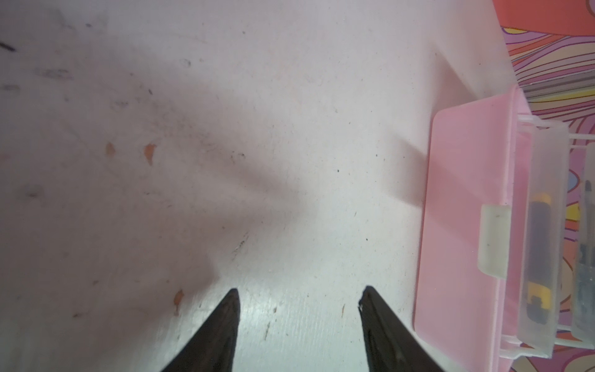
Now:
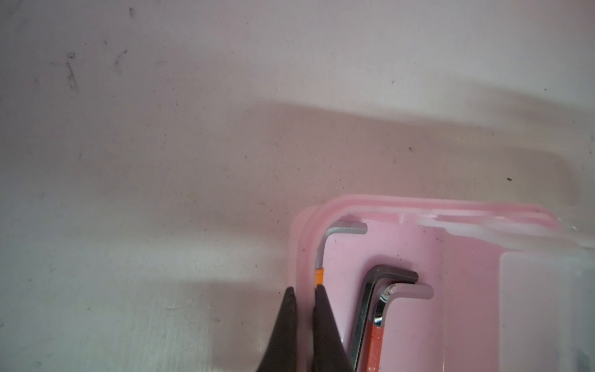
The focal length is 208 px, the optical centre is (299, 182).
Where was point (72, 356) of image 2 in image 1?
[222, 74]
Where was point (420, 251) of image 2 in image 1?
[431, 128]
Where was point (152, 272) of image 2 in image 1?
[297, 34]
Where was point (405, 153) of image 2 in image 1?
[434, 55]
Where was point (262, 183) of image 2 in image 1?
[372, 14]
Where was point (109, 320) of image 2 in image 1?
[260, 57]
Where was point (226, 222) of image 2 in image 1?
[349, 29]
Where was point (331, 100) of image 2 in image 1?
out of view
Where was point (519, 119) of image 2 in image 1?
[471, 74]
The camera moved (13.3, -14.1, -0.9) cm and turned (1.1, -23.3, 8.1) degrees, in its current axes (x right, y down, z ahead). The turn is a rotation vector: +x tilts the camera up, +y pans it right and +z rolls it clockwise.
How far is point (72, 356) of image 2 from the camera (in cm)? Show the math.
In image 1: (222, 74)
Lens distortion: small, but non-square pixels can throw off triangulation
Depth by eye ≈ 12.2 cm
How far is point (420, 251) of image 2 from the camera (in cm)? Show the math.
In image 1: (431, 128)
Lens distortion: small
With the camera's turn undone = (431, 128) rotated by (-1.1, 23.3, -8.1) degrees = (585, 73)
Parallax in y = 73 - 251 = -178 px
Pixels from centre = 73 - 182 = -109 px
Depth = (focal length · move down - pixels from centre · move ahead) / parallax = (208 · (-14.1) - (-109) · (-0.9)) / (-178) = (-2932.8 - 98.1) / (-178) = -3030.9 / (-178) = 17.0 cm
